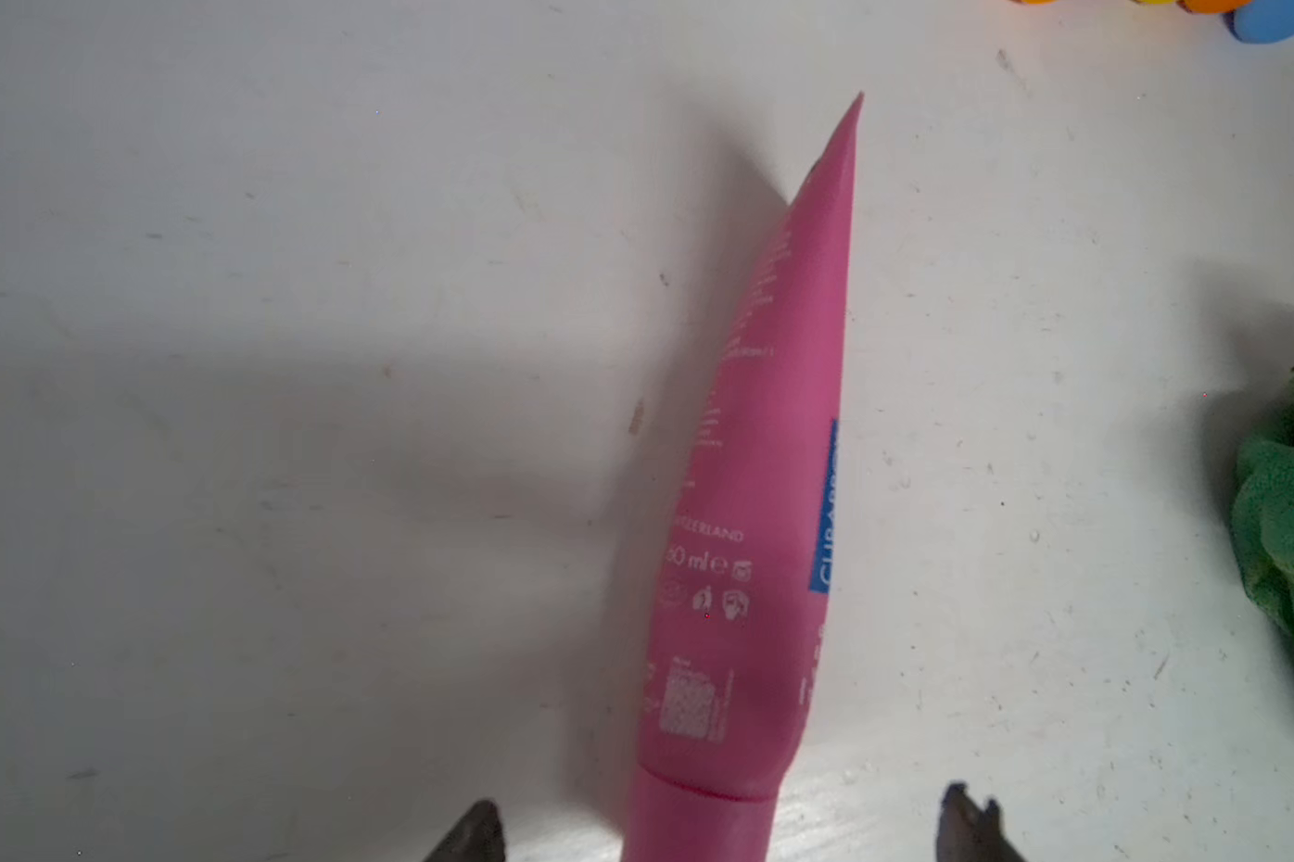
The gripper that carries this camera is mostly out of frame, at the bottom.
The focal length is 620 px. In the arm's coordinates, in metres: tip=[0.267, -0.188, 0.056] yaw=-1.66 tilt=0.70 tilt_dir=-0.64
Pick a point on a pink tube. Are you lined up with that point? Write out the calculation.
Pink tube: at (745, 564)
Going straight down, the gripper lands at: (657, 766)
Offset right in the picture: about 0.015 m
Offset up in the picture: about 0.036 m
Picture right, in the arm's axes = (cos(yaw), sin(yaw)) = (cos(-1.66), sin(-1.66)) = (-0.089, -0.996)
Picture up, in the arm's axes = (-sin(yaw), cos(yaw)) = (0.996, -0.089)
Move = offset right * picture right + offset up * picture up = 0.015 * (-0.089, -0.996) + 0.036 * (0.996, -0.089) = (0.035, -0.018) m
Goal = tip + move = (0.267, -0.188) + (0.035, -0.018) = (0.302, -0.206) m
Distance to move = sqrt(0.035^2 + (-0.018)^2) = 0.039 m
Lined up (within 0.02 m)? 0.039 >= 0.02, so no
